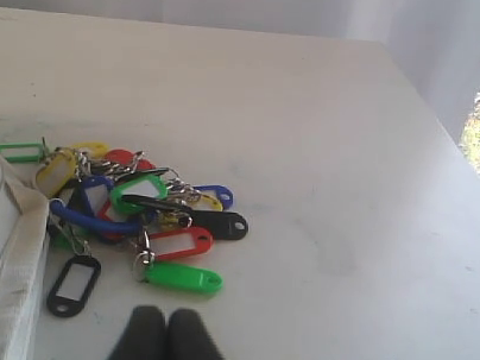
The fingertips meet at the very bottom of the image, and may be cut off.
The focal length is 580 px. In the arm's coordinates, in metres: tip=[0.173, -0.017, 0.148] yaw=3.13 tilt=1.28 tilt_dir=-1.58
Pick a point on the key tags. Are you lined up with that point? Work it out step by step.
Key tags: at (139, 222)
Where the gripper would land, going straight down: below the image
Offset right in the image ≈ -0.012 m
Offset up in the image ≈ 0.211 m
Image right, in the arm's axes = (cos(yaw), sin(yaw)) = (cos(3.13), sin(3.13)) = (-1.000, 0.012)
Image up, in the arm's axes = (-sin(yaw), cos(yaw)) = (-0.012, -1.000)
Move = offset right * image right + offset up * image up = -0.012 * (-1.000, 0.012) + 0.211 * (-0.012, -1.000) = (0.009, -0.211) m
Target = tip + move = (0.173, -0.017) + (0.009, -0.211) = (0.182, -0.228) m
Length of the move = sqrt(0.009^2 + (-0.211)^2) = 0.211 m
Lined up (within 0.02 m)? 0.211 >= 0.02, so no
